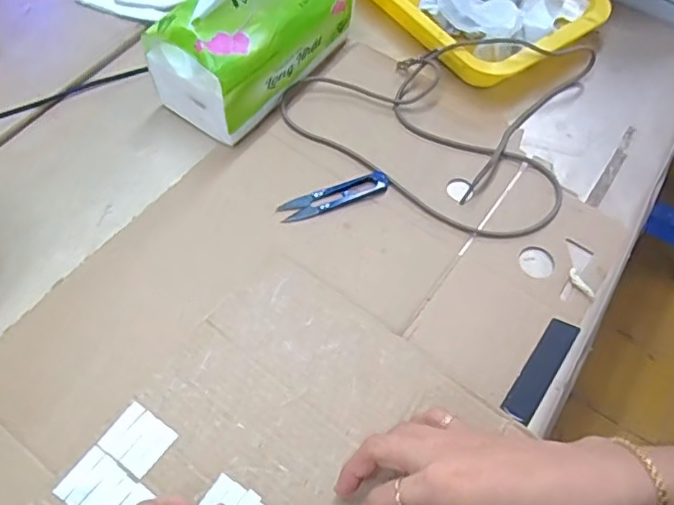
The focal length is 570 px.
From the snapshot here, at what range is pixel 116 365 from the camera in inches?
16.81

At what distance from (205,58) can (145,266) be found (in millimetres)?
176

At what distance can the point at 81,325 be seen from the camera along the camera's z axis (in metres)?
0.44

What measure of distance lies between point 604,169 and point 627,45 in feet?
0.59

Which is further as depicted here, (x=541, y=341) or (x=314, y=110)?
(x=314, y=110)

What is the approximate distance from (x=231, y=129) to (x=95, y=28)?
0.22 meters

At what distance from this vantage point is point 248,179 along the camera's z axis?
1.698ft

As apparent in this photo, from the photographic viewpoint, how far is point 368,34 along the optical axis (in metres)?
0.63

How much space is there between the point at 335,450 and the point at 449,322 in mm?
136

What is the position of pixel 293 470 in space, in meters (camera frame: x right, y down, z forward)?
(-0.030, 0.150, 0.392)

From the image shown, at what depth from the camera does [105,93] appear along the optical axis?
0.56 metres

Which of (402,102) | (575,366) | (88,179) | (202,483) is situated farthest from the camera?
(402,102)

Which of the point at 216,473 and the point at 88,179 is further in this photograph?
the point at 88,179

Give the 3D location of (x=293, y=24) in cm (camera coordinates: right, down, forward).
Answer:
(-3.9, -20.2, 50.9)

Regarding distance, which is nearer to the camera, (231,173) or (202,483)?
(202,483)

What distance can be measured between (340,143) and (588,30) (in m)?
0.29

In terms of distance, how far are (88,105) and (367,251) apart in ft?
1.01

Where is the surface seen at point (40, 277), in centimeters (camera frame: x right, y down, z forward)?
(-24.0, 2.0, 46.3)

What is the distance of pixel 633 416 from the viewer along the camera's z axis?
1.15 metres

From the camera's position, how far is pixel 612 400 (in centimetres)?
116.4

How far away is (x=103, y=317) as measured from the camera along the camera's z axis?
0.45m

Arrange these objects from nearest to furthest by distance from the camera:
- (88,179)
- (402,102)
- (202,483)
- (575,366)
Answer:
(202,483) < (575,366) < (88,179) < (402,102)

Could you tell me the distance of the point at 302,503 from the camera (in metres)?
0.38
